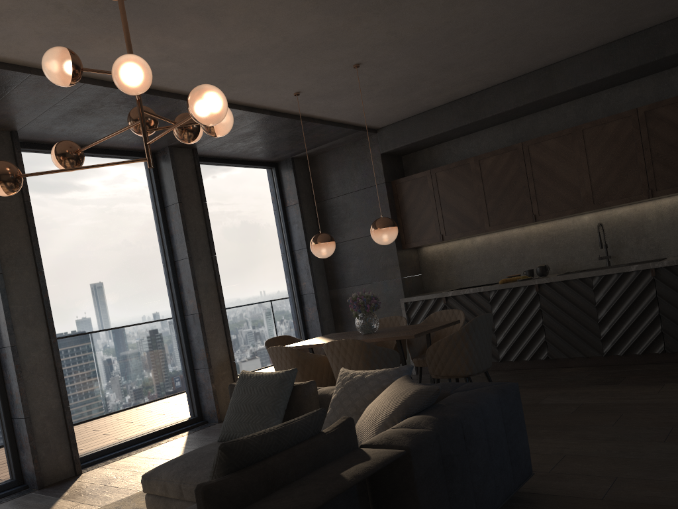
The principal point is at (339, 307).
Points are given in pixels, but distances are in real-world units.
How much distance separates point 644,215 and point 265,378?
4.44 meters

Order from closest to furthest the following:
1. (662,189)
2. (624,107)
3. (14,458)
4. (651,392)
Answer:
1. (651,392)
2. (14,458)
3. (662,189)
4. (624,107)

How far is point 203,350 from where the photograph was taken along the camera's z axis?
629 cm

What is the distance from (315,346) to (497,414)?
8.22 feet

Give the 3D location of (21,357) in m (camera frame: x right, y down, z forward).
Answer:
(-2.64, 0.41, 4.86)

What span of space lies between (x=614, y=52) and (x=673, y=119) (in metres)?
0.83

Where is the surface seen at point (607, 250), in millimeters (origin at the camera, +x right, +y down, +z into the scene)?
(2822, -602, 6145)

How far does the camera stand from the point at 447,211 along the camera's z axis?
6.92 meters

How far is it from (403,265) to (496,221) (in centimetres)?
131

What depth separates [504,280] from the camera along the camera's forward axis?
649 centimetres

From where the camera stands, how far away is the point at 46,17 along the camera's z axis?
11.1 feet

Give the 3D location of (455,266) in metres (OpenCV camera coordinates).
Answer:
(1.46, -0.52, 7.32)

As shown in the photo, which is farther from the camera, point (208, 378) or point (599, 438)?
point (208, 378)

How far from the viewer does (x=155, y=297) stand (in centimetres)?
621

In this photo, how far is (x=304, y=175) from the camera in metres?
7.89

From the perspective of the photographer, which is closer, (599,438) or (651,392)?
(599,438)

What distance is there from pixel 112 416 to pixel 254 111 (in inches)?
128

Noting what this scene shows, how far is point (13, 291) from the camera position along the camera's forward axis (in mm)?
4869

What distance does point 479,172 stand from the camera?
6.60m

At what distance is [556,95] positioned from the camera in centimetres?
589

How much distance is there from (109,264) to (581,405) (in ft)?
14.9

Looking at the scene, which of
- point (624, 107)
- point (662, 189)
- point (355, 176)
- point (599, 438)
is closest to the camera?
point (599, 438)

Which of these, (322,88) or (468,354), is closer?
(468,354)
